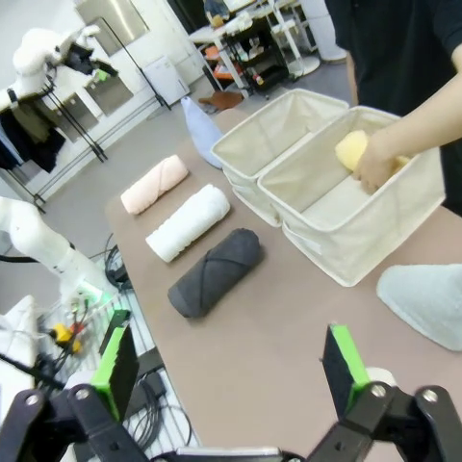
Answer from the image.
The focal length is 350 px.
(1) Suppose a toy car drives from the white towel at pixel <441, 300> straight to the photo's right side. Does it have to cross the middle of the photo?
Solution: No
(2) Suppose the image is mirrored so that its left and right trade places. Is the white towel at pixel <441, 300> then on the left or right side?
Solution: Left
